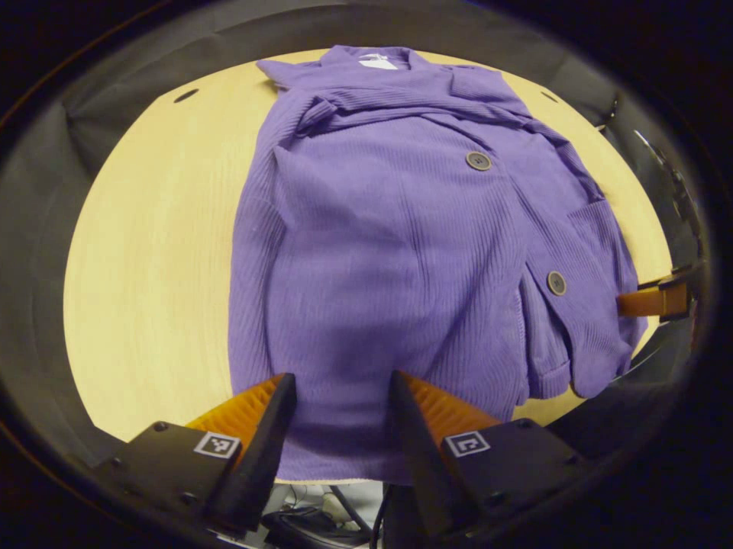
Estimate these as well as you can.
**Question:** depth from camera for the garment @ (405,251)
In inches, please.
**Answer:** around 6.5 inches

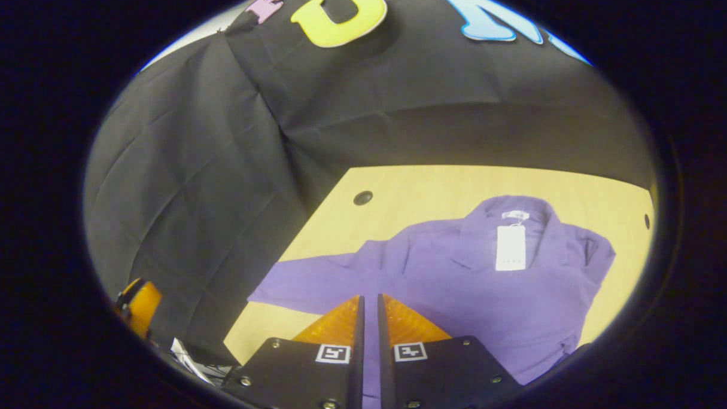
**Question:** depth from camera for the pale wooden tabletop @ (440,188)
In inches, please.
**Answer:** around 16.1 inches

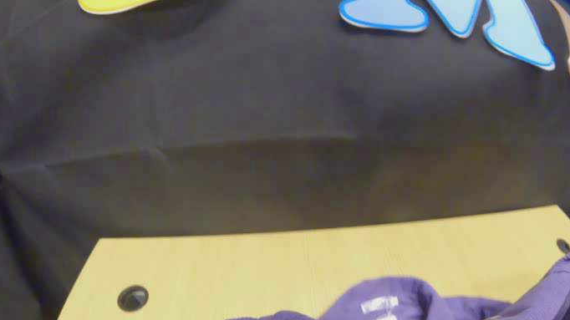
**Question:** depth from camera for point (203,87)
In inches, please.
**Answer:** around 14.8 inches

